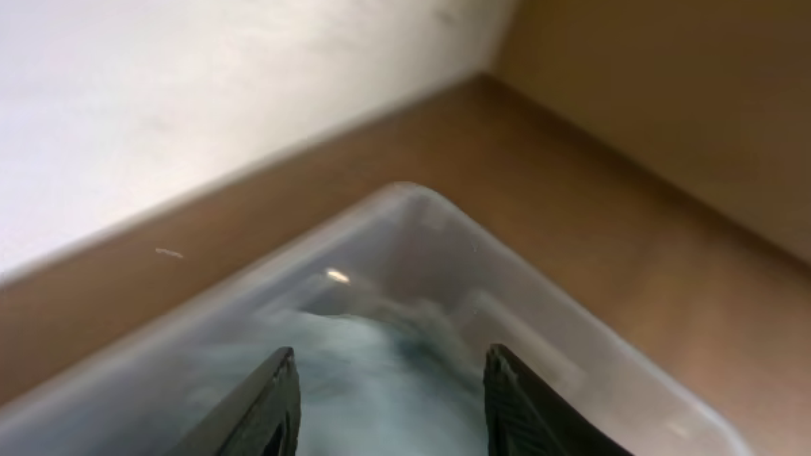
The side offset from the fingertips to the container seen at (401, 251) works out to 5mm right.
The remaining forward travel before the fingers are even with the container is 256mm.
